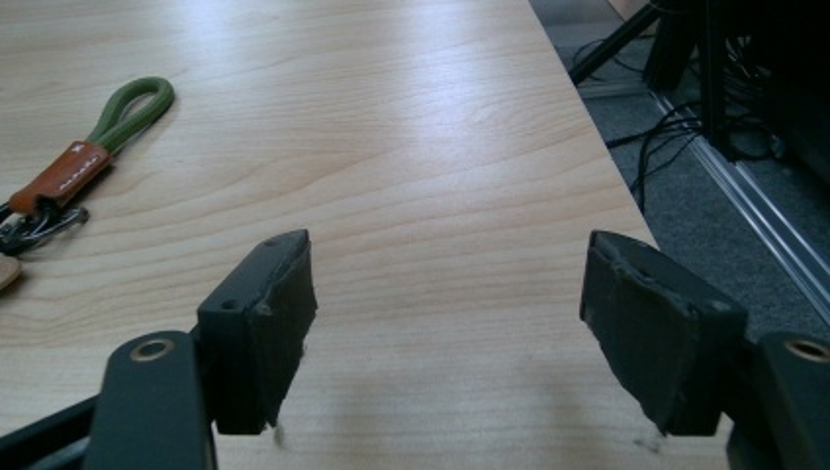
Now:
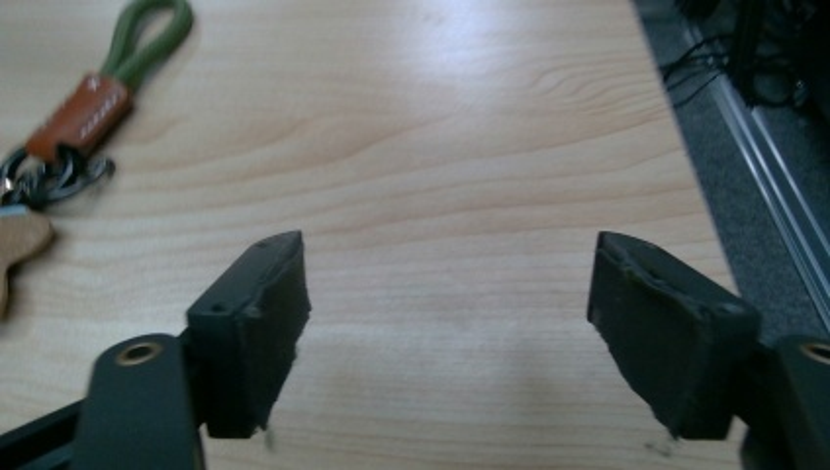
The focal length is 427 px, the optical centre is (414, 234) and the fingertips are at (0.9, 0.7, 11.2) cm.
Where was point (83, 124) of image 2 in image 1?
[63, 181]
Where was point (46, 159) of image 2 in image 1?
[26, 213]
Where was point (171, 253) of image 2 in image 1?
[129, 282]
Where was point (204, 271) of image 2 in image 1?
[158, 295]
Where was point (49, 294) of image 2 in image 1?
[7, 328]
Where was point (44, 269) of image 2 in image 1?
[6, 306]
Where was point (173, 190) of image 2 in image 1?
[138, 230]
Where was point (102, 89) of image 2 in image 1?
[85, 151]
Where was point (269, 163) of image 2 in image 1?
[227, 201]
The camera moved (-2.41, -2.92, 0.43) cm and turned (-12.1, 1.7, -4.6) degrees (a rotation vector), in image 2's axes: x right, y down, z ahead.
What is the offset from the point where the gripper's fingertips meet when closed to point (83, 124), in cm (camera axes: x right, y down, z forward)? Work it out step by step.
Match in image 1: (63, 181)
Lens distortion: small
Corrected for the turn = (63, 181) rotated by (12.1, -1.7, 4.6) degrees = (29, 51)
Disparity in y = 51 - 124 = -73 px
Pixels from centre = 51 - 234 = -183 px
Depth = (focal length * move down - pixels from centre * move ahead) / disparity = (427 * (-2.92) - (-183) * 0.43) / (-73) = (-1246.84 - (-78.69)) / (-73) = -1168.15 / (-73) = 16.0 cm
Right of the camera = (x - centre x) * depth / focal length = (83 - 414) * 16.0 / 427 = -12.4 cm
Down from the camera = (y - centre y) * depth / focal length = (124 - 234) * 16.0 / 427 = -4.1 cm
From the fingertips = (right, down, depth) - fingertips = (-12.4, -4.1, 16.0) - (0.9, 0.7, 11.2) = (-13.3, -4.8, 4.8) cm
If I closed now, would that point be between the fingertips? no
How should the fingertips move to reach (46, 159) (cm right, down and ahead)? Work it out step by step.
Match in image 1: (26, 213)
Lens distortion: small
Corrected for the turn = (26, 213) rotated by (12.1, -1.7, 4.6) degrees = (-8, 84)
Disparity in y = 84 - 159 = -75 px
Pixels from centre = 84 - 234 = -150 px
Depth = (focal length * move down - pixels from centre * move ahead) / disparity = (427 * (-2.92) - (-150) * 0.43) / (-75) = (-1246.84 - (-64.5)) / (-75) = -1182.34 / (-75) = 15.8 cm
Right of the camera ~ -13.8 cm
Down from the camera ~ -2.8 cm
From the fingertips = (right, down, depth) - fingertips = (-13.8, -2.8, 15.8) - (0.9, 0.7, 11.2) = (-14.7, -3.5, 4.6) cm
If I closed now, would that point be between the fingertips? no
